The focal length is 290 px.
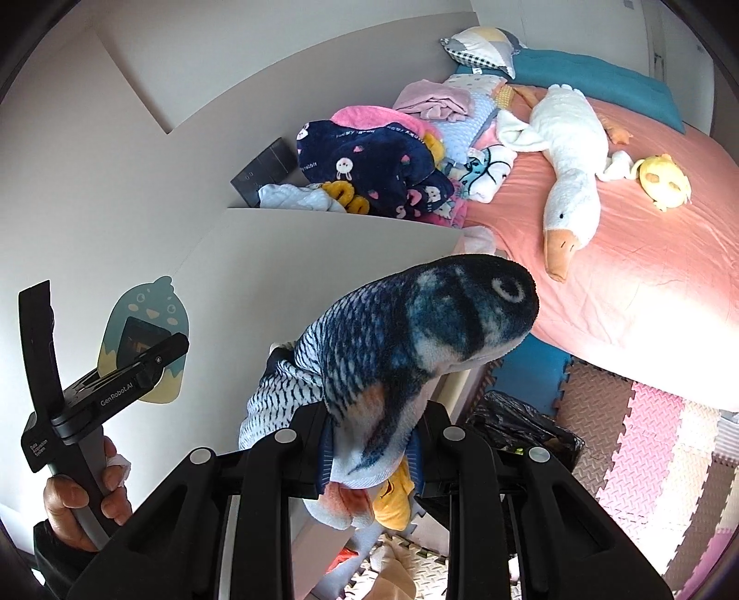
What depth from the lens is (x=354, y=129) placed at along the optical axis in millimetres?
501

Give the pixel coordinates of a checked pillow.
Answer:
(484,43)

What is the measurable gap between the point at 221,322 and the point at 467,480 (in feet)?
1.146

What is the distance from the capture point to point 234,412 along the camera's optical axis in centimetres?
25.2

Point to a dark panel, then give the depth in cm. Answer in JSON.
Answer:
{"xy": [262, 170], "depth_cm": 55.5}

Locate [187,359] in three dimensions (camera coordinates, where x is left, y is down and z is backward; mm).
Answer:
(245, 65, -320)

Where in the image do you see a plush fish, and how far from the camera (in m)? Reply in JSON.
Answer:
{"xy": [405, 341], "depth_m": 0.088}

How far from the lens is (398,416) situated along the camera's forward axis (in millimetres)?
83

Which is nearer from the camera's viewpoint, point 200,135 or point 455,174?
point 200,135

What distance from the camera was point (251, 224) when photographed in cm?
43.3

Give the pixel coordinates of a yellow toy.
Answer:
(663,180)

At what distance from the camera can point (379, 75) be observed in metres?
0.726

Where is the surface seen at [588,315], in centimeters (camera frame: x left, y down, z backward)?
(-56.8, 1.1, -57.8)

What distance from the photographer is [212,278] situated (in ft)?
1.292

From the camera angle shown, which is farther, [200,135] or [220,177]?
[220,177]

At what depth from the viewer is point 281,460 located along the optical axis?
6.7 cm

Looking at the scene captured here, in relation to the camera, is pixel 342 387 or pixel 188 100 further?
pixel 188 100

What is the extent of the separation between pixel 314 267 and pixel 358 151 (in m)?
0.299

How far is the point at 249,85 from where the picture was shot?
438mm

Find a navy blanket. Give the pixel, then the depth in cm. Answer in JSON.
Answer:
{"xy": [373, 165], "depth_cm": 46.4}

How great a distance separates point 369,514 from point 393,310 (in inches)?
3.93

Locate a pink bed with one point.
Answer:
(647, 258)

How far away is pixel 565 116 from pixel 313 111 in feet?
2.395
